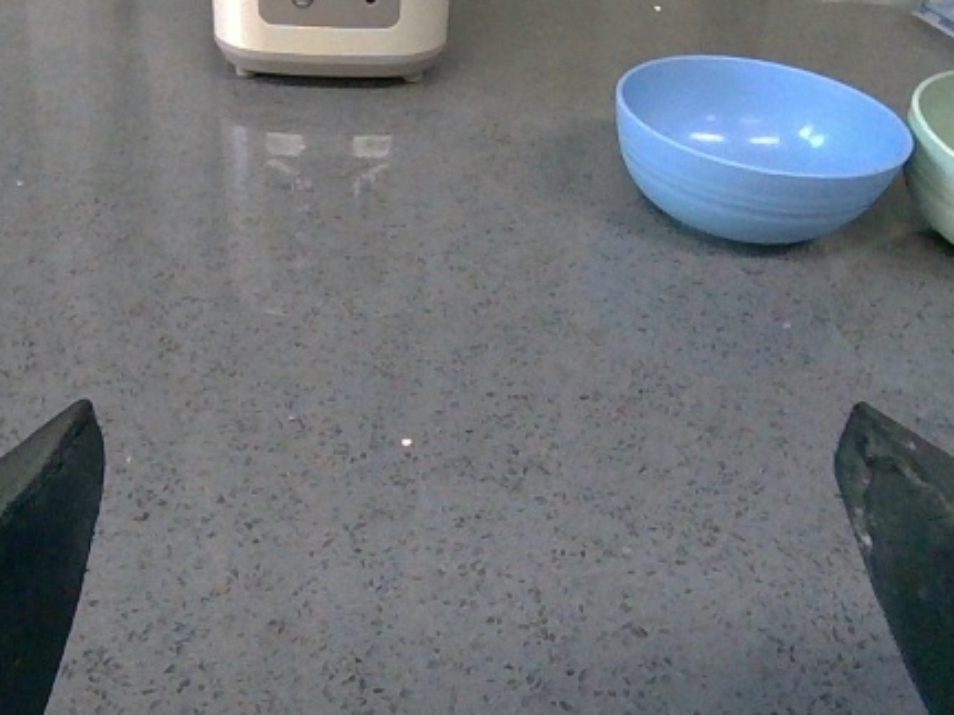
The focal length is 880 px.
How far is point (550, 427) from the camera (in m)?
0.312
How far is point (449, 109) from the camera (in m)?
0.540
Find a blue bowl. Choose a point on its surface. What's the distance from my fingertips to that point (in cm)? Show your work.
Where the fingertips would meet: at (456, 434), depth ≈ 10.2 cm
Blue bowl: at (774, 179), depth ≈ 36.4 cm
Forward = object depth - fingertip depth = 36.4 - 10.2 = 26.2 cm
Right of the fingertips ≈ 15.5 cm
Down from the fingertips ≈ -5.0 cm
Straight-line distance = √(forward² + right² + down²) = √(26.2² + 15.5² + (-5.0)²) = 30.8 cm
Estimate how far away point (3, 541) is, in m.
0.077
